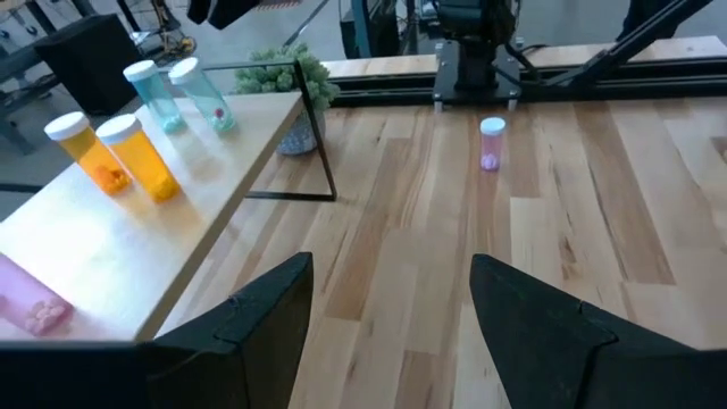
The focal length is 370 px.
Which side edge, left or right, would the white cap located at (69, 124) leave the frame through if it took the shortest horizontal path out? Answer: Left.
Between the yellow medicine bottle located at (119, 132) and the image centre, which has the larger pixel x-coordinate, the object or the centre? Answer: The centre.
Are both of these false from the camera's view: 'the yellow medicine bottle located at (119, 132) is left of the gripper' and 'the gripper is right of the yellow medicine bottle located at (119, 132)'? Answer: No.
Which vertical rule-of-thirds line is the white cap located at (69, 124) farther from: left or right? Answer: Right.
